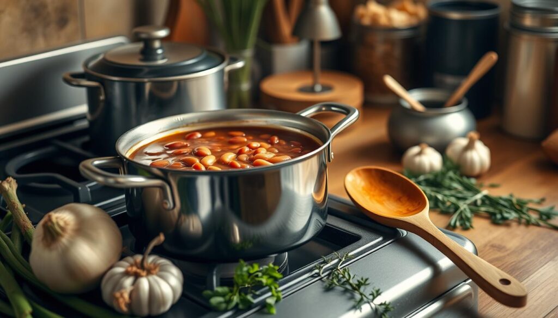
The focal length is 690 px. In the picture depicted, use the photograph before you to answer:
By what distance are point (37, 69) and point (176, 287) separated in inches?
27.8

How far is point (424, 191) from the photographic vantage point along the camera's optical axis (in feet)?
4.02

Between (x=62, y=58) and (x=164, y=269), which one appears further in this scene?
(x=62, y=58)

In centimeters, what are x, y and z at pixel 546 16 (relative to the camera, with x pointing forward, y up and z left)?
(143, 29, -55)

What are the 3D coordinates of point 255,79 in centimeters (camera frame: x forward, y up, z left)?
(176, 20, 6)

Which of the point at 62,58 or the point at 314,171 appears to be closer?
the point at 314,171

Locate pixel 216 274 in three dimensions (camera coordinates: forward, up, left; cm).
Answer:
(84, -14, 8)

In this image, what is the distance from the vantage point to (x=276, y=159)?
87 centimetres

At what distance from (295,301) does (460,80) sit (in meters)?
1.00

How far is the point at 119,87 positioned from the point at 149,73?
0.18 ft

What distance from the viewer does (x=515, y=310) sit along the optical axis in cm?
89

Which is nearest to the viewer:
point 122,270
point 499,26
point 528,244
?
point 122,270

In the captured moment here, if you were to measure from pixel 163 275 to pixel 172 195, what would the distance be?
91 mm

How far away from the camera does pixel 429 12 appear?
1654 millimetres

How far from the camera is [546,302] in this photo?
911mm

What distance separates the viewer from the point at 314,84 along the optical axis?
1.62 meters

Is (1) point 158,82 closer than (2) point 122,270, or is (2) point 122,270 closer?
(2) point 122,270

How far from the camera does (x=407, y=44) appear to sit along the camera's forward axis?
1709 mm

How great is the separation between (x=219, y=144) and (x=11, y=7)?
2.07 ft

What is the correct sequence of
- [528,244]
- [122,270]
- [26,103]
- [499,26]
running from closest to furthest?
[122,270] < [528,244] < [26,103] < [499,26]

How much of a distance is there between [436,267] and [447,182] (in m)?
0.41

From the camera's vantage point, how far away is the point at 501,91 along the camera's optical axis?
70.7 inches

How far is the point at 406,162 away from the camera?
1348mm
